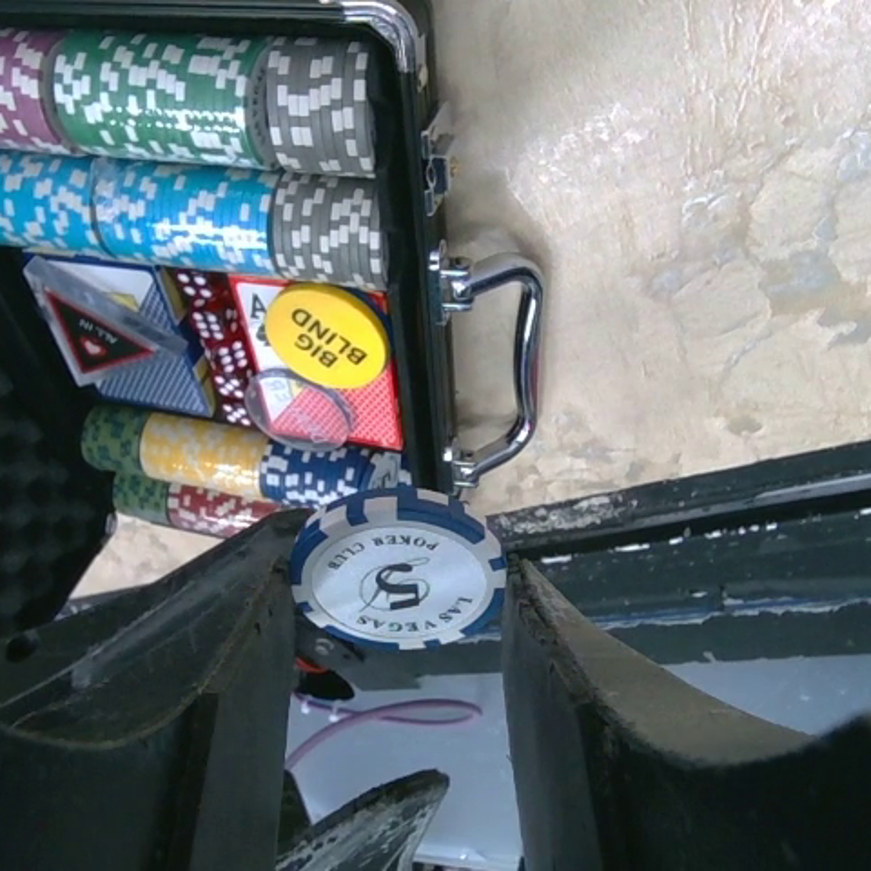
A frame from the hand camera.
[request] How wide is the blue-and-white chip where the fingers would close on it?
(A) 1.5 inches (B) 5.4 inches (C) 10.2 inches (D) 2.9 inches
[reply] (A) 1.5 inches
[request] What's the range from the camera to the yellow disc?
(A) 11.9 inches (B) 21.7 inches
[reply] (A) 11.9 inches
